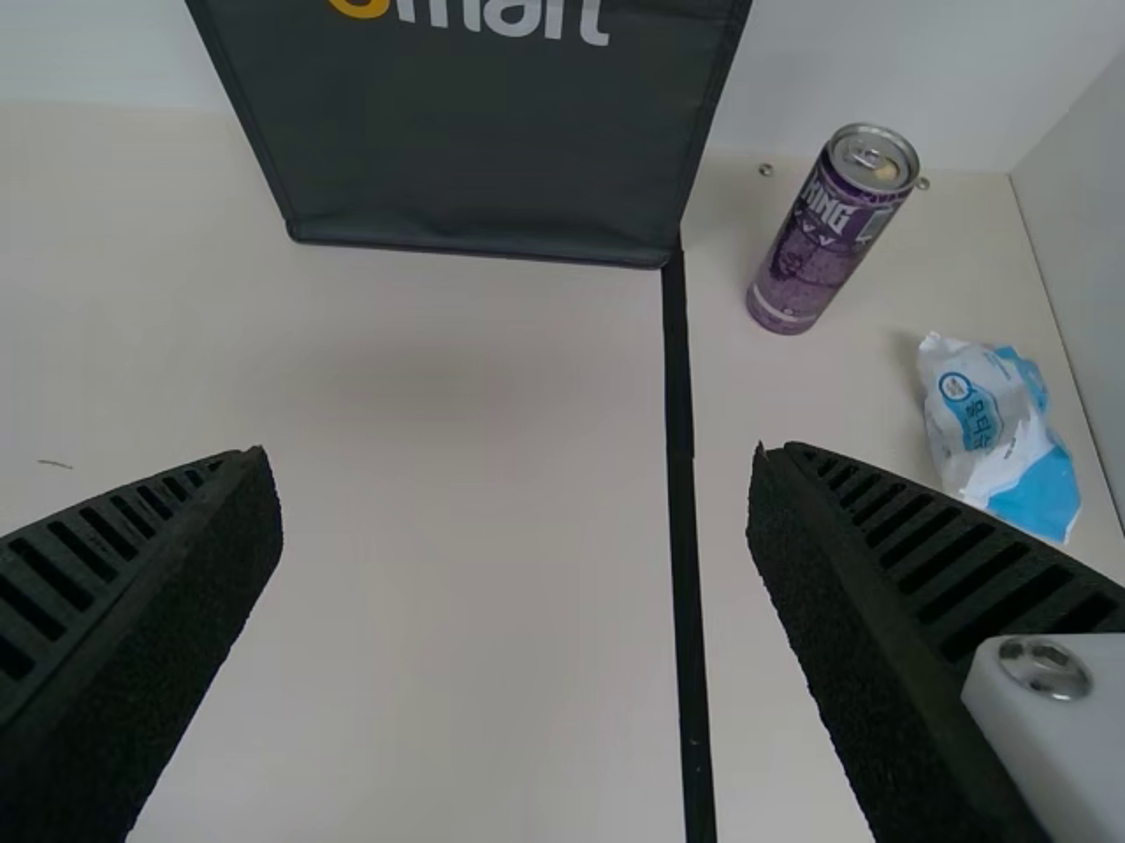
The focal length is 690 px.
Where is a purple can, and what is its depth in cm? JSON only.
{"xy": [862, 180], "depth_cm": 39.5}
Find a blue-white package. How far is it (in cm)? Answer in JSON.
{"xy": [1002, 461], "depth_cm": 43.0}
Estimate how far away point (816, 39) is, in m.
0.51
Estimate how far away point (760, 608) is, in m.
0.44
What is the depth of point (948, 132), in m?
0.58
